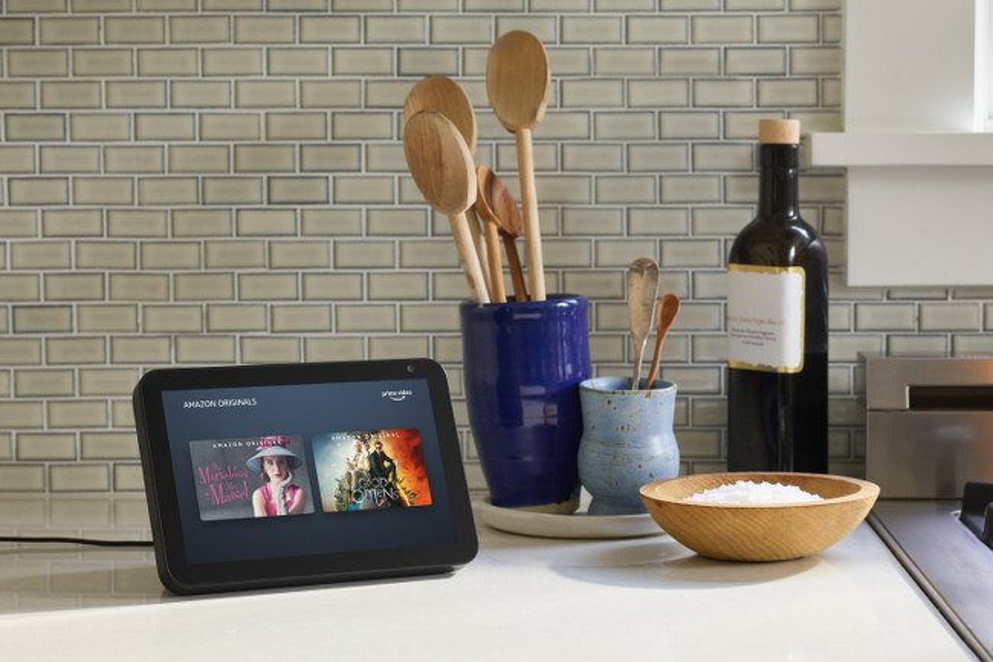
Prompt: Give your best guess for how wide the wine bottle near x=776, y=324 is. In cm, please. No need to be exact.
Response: 7cm

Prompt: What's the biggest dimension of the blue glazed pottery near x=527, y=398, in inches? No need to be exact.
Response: 6in

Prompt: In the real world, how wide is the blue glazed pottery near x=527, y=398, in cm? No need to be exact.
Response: 8cm

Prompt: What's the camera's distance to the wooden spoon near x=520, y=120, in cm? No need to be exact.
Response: 154cm

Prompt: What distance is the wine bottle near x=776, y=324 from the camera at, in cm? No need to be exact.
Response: 153cm

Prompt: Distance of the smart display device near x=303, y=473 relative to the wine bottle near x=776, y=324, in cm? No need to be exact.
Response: 37cm

